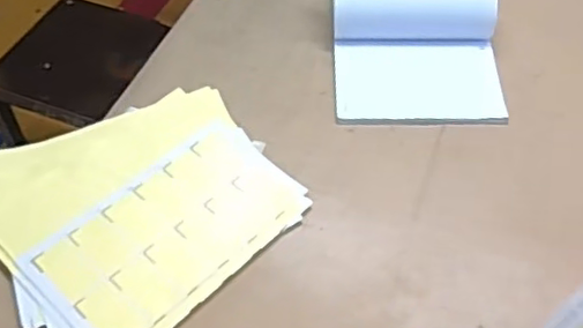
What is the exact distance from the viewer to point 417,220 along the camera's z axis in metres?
0.868

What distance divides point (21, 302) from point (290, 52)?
0.493 meters

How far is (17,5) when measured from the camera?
77.44 inches

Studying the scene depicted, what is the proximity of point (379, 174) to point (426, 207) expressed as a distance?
75 mm

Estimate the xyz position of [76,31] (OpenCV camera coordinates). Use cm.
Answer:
(-41.5, -25.9, 136.1)

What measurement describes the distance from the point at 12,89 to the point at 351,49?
67.0 centimetres

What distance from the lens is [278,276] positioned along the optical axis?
0.828m

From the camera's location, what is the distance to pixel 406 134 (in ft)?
3.064

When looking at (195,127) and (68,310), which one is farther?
(195,127)

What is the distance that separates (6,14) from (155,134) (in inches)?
47.56

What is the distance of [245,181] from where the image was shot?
0.903 m

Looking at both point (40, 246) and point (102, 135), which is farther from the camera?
point (102, 135)

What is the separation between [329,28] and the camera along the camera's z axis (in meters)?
1.063

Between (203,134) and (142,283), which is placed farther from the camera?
(203,134)

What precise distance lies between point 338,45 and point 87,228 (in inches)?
17.43

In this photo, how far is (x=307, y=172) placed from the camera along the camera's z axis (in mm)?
912

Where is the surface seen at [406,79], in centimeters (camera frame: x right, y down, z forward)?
(17.2, -12.6, 99.8)

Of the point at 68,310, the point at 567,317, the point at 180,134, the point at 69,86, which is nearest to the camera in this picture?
the point at 567,317

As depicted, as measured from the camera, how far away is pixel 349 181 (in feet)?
2.960

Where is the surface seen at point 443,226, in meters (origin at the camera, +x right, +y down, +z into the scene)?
(0.195, 0.080, 0.871)

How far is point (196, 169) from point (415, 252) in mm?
302

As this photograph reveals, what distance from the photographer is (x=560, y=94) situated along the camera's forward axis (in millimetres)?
1028

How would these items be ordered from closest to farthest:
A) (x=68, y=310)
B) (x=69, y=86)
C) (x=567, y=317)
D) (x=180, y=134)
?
(x=567, y=317) < (x=68, y=310) < (x=180, y=134) < (x=69, y=86)
